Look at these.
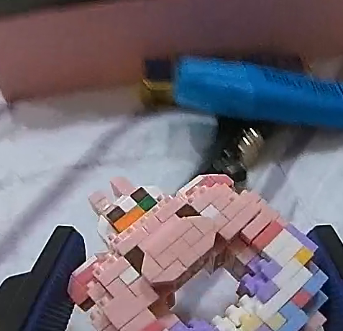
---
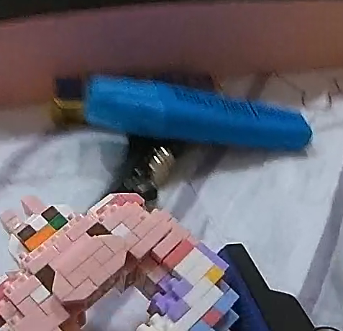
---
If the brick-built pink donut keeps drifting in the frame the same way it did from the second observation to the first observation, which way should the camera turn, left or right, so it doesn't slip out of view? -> right
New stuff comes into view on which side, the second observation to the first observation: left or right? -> left
